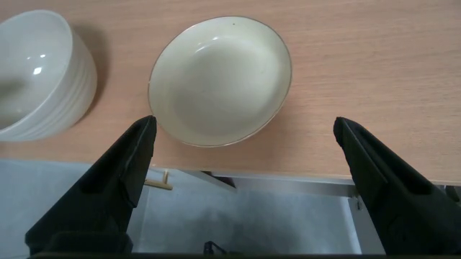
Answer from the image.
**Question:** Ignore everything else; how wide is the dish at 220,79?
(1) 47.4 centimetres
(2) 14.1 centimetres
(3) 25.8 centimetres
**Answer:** 2

